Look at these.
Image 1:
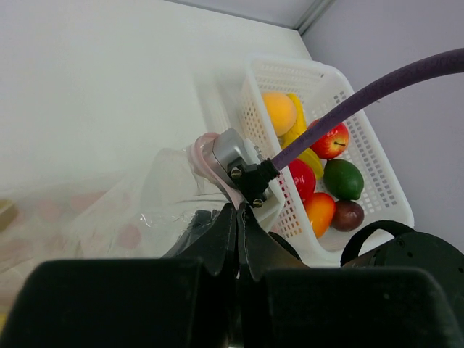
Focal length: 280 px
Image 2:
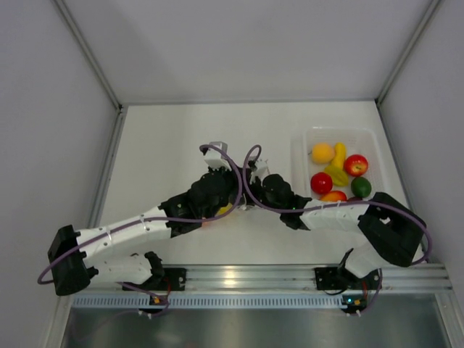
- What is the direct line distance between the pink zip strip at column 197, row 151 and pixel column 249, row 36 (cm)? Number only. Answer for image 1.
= 59.7
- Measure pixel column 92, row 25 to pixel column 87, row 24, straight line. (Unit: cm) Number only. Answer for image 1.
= 0.7
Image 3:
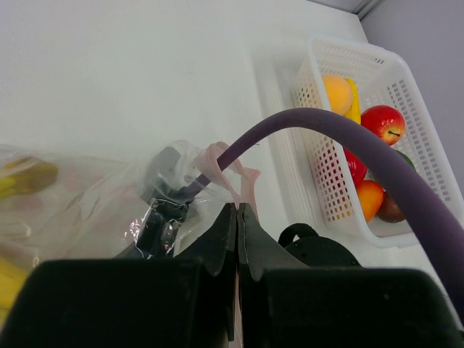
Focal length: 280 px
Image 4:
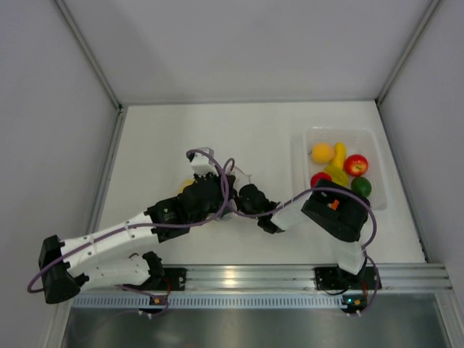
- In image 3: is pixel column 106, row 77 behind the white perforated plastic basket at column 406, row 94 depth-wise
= no
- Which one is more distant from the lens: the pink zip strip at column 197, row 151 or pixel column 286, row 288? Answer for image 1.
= pink zip strip at column 197, row 151
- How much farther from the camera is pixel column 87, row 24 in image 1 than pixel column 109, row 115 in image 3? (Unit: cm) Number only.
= 8.0
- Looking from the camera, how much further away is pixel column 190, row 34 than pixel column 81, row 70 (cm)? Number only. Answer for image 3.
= 10.1
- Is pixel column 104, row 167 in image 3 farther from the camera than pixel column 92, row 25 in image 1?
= no
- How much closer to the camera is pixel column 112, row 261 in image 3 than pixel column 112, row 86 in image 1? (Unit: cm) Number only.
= 39.0
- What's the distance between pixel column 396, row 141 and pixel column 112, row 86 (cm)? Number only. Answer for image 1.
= 60.5
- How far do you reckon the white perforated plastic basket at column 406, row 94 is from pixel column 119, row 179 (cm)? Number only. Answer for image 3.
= 54.0
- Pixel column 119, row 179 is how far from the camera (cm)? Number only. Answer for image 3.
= 35.0
